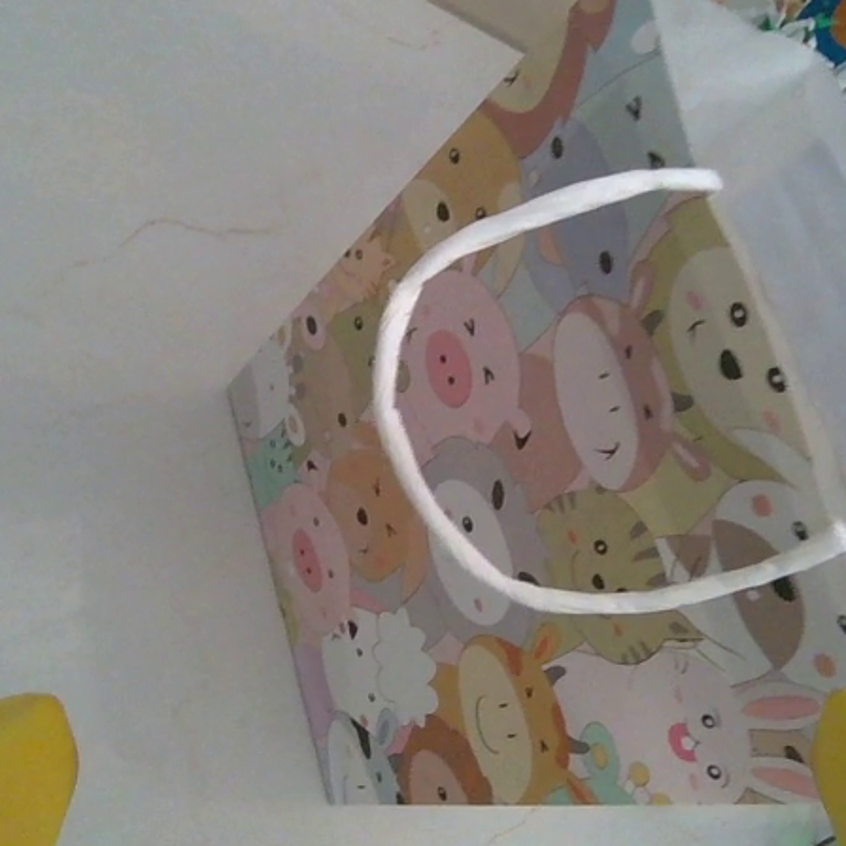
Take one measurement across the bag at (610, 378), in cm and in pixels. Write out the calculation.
Real size ~ 21.1 cm
Opposite edges: (531, 54), (715, 802)
Size in pixels = sqrt((715 - 531)**2 + (802 - 54)**2) = 770 px
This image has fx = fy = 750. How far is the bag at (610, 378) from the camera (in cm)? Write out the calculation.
Depth = focal length * real size / size in pixels = 750 * 21.1 / 770 = 20.6 cm
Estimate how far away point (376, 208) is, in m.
0.493
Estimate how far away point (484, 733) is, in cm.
26.0
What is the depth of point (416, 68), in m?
0.574
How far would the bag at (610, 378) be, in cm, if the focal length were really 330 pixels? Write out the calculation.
Depth = focal length * real size / size in pixels = 330 * 21.1 / 770 = 9.0 cm
